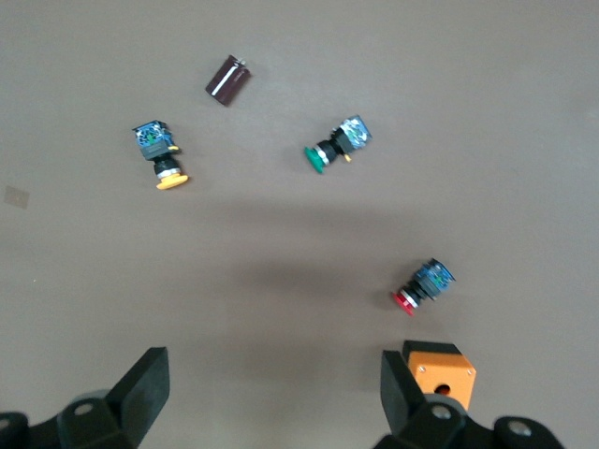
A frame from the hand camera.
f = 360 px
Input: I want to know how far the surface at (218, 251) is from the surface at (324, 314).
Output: approx. 17.2 centimeters
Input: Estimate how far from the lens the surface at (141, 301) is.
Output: approx. 50.3 centimeters
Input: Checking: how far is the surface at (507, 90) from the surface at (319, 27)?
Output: approx. 24.7 centimeters
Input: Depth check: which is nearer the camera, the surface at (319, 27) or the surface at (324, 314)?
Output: the surface at (319, 27)
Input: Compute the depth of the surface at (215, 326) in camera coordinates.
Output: approx. 51.3 centimeters
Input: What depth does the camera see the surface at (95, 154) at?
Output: approx. 46.1 centimeters
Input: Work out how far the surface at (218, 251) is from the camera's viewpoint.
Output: approx. 49.0 centimeters
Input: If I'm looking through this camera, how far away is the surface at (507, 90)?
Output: approx. 45.0 centimeters
